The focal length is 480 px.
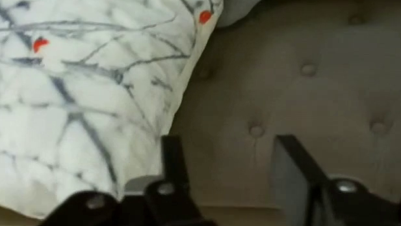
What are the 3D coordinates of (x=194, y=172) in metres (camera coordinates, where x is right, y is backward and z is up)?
(-0.009, -0.631, -0.078)

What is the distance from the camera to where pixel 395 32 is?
28.66 inches

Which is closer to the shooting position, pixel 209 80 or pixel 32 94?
pixel 32 94

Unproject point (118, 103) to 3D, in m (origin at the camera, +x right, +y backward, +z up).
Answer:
(-0.086, -0.493, 0.009)

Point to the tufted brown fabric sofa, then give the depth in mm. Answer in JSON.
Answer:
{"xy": [342, 118], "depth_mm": 637}

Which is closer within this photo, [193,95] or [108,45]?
[108,45]

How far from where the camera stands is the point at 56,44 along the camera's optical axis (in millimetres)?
506

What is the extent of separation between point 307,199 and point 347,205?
0.073 feet

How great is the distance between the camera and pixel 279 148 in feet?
0.560

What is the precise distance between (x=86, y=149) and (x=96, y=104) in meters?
0.050

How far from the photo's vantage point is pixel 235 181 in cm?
62.4

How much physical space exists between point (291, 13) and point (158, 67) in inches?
12.36

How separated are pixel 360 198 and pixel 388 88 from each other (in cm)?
56.8

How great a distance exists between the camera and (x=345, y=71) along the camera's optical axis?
68.3 centimetres

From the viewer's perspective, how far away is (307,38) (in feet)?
2.396

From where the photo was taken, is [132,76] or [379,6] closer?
[132,76]

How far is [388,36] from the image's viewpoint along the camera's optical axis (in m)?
0.724

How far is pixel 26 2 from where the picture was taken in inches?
21.26
